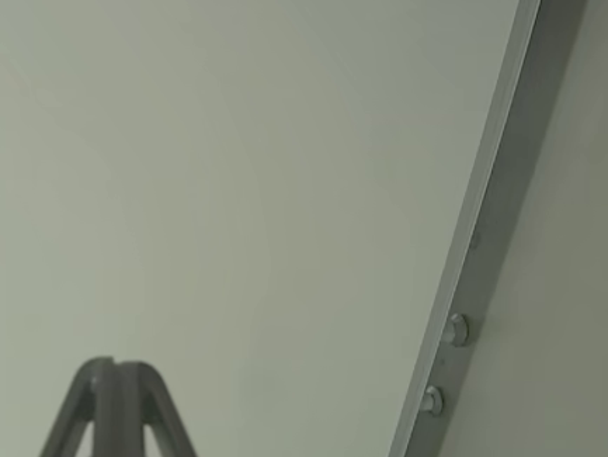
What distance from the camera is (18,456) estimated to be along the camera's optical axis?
0.697 metres

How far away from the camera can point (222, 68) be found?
25.08 inches

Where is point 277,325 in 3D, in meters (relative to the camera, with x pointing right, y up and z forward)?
(-0.027, -0.104, 0.756)

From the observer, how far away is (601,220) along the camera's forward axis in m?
0.720

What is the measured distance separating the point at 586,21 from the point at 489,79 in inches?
4.10

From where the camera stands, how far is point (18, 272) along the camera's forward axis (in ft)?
2.076

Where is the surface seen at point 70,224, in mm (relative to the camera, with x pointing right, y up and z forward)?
(-217, 7, 637)

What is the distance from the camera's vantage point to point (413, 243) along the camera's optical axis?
772mm

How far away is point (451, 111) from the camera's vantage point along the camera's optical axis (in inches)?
28.73

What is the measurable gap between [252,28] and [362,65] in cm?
10.9

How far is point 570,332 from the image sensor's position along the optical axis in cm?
74.2

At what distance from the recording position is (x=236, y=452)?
0.804 m

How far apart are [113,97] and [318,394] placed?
409 millimetres

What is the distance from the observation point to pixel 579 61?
2.494ft

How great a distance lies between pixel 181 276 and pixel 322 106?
0.675ft

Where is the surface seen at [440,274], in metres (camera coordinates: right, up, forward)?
(0.137, -0.052, 0.799)

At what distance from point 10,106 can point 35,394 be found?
1.003 feet
